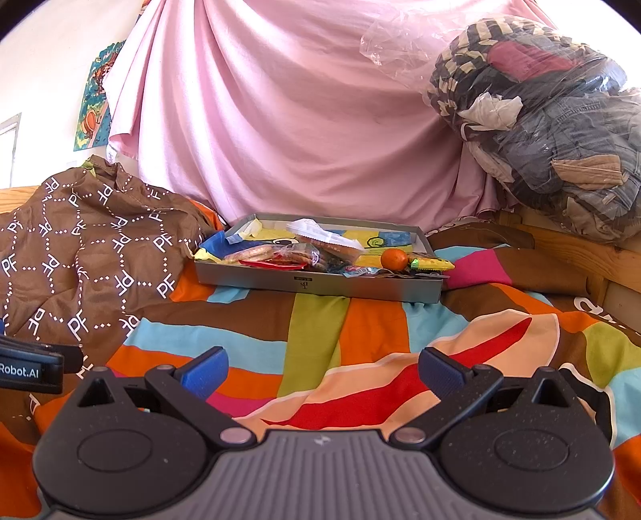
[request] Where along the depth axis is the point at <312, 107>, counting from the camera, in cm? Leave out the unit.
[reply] 58.4
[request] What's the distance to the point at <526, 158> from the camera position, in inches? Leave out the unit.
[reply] 14.3
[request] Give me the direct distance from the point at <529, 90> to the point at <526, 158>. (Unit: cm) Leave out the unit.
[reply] 11.5
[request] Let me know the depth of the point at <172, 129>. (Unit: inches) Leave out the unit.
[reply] 22.1
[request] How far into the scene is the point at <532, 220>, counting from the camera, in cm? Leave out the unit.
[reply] 54.3
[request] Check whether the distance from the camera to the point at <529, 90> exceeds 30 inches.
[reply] No.
